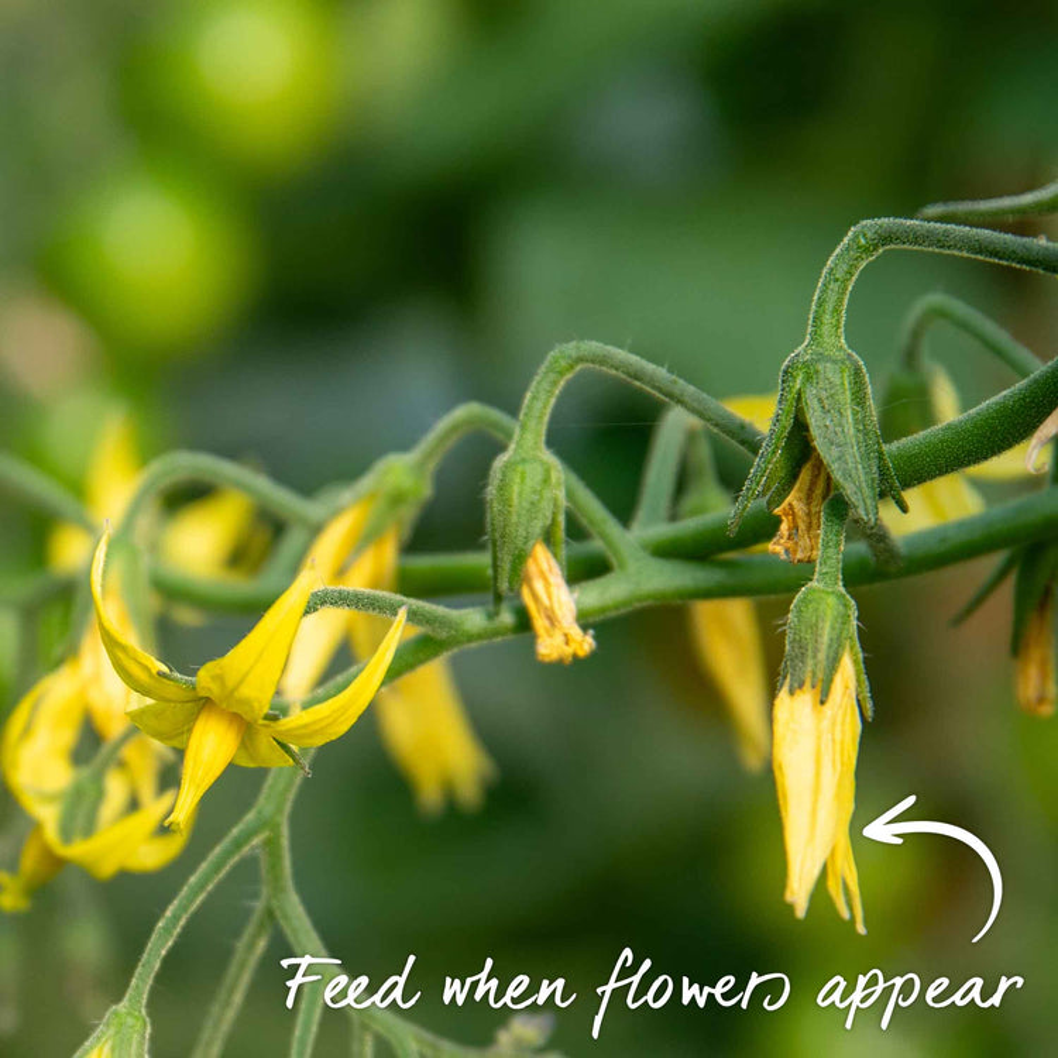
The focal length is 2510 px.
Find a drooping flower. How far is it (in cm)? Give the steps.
Location: (820, 745)
Opposite edges: (803, 914), (820, 584)
Apparent size = √((820 − 803)² + (914 − 584)²) = 330 px
Real size ≈ 2.0 cm
Distance from the camera = focal length × real size ÷ apparent size = 2510 × 2.0 ÷ 330 = 15.2 cm
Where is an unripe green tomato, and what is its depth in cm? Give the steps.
Location: (153, 261)
Opposite edges: (57, 233), (248, 292)
Apparent size = √((248 − 57)² + (292 − 233)²) = 200 px
Real size ≈ 3.0 cm
Distance from the camera = focal length × real size ÷ apparent size = 2510 × 3.0 ÷ 200 = 37.6 cm
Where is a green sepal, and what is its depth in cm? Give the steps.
Location: (772, 443)
Opposite edges: (732, 533), (803, 353)
Apparent size = √((803 − 732)² + (533 − 353)²) = 193 px
Real size ≈ 1.2 cm
Distance from the camera = focal length × real size ÷ apparent size = 2510 × 1.2 ÷ 193 = 15.6 cm
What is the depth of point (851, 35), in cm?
35.3
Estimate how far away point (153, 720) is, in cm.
15.7
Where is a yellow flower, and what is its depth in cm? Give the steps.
Location: (233, 694)
Opposite edges: (137, 691), (377, 689)
Apparent size = √((377 − 137)² + (691 − 689)²) = 240 px
Real size ≈ 1.5 cm
Distance from the camera = focal length × real size ÷ apparent size = 2510 × 1.5 ÷ 240 = 15.7 cm
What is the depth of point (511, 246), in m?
0.366
